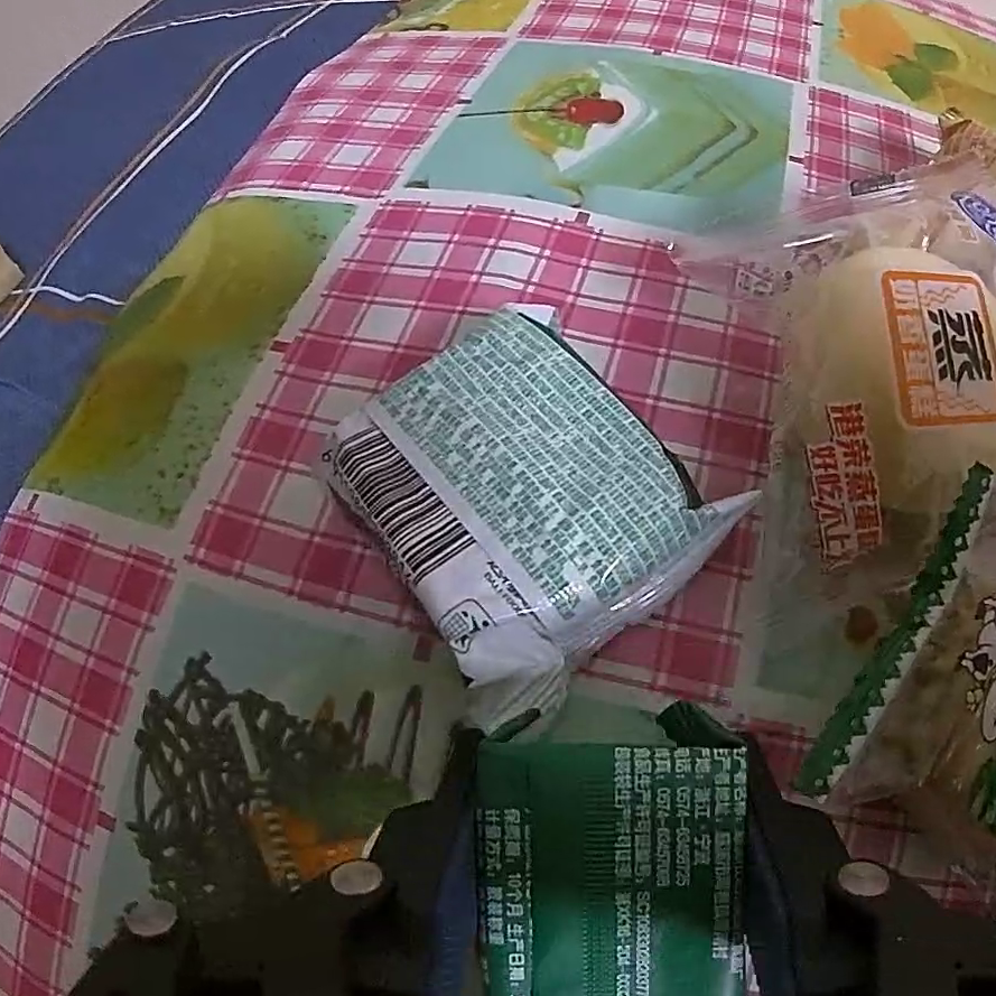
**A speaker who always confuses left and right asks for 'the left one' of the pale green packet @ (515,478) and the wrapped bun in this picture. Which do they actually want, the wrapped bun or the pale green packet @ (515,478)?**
the wrapped bun

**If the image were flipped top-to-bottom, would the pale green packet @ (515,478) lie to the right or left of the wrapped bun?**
left

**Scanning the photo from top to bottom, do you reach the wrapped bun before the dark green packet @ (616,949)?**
yes

